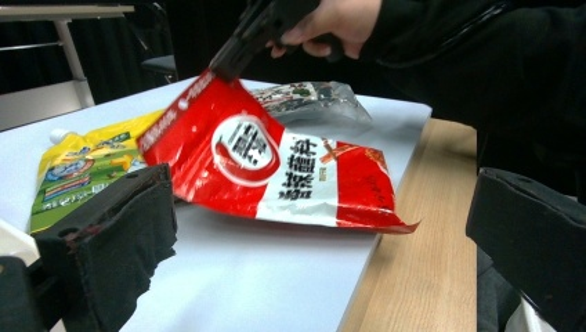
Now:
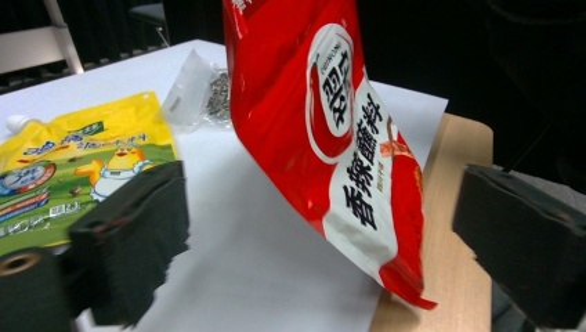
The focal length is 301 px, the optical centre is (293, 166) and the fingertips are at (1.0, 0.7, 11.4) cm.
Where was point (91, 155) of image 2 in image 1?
[123, 152]
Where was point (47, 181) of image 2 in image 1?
[88, 170]
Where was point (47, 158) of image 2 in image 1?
[86, 156]
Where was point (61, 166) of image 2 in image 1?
[98, 160]
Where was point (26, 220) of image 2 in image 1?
[74, 195]
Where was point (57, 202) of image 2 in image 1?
[97, 182]
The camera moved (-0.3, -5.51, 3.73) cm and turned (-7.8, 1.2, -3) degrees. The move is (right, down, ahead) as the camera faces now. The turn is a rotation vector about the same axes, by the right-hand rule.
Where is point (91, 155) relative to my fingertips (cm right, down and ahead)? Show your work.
Same point in image 1: (123, 152)
Lens distortion: small
Corrected for the turn = (123, 152) rotated by (7.8, -1.2, 3) degrees = (114, 101)
Shift in y = 101 - 155 = -54 px
Pixels from centre = 101 - 166 = -65 px
Depth = (focal length · move down - pixels from centre · move ahead) / shift = (301 · (-5.51) - (-65) · 3.73) / (-54) = (-1658.51 - (-242.45)) / (-54) = -1416.06 / (-54) = 26.2 cm
Right of the camera ≈ -17.7 cm
Down from the camera ≈ -1.0 cm
Offset = (right, down, depth) - fingertips = (-17.7, -1.0, 26.2) - (1.0, 0.7, 11.4) = (-18.7, -1.7, 14.8) cm
Between the fingers? no
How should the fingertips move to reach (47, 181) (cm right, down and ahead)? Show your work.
Same point in image 1: (88, 170)
Lens distortion: small
Corrected for the turn = (88, 170) rotated by (7.8, -1.2, 3) degrees = (78, 117)
Shift in y = 117 - 181 = -64 px
Pixels from centre = 117 - 166 = -49 px
Depth = (focal length · move down - pixels from centre · move ahead) / shift = (301 · (-5.51) - (-49) · 3.73) / (-64) = (-1658.51 - (-182.77)) / (-64) = -1475.74 / (-64) = 23.1 cm
Right of the camera ≈ -19.1 cm
Down from the camera ≈ 1.2 cm
Offset = (right, down, depth) - fingertips = (-19.1, 1.2, 23.1) - (1.0, 0.7, 11.4) = (-20.1, 0.5, 11.7) cm
Between the fingers? no
